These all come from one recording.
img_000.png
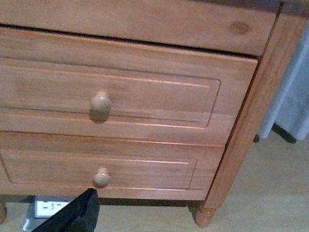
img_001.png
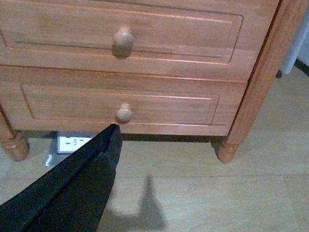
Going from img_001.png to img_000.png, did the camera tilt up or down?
up
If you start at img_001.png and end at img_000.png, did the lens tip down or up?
up
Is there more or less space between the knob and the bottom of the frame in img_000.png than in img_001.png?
less
